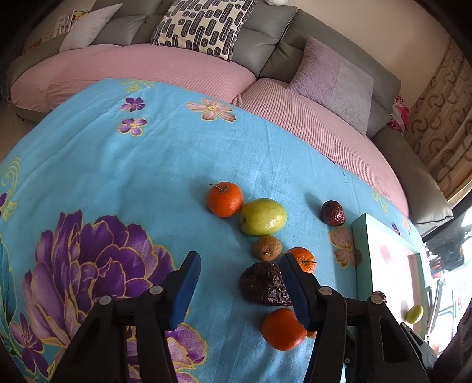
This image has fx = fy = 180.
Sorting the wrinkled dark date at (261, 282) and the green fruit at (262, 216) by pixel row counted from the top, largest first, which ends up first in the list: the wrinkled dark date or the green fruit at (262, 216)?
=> the wrinkled dark date
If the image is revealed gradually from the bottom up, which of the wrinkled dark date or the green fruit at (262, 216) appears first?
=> the wrinkled dark date
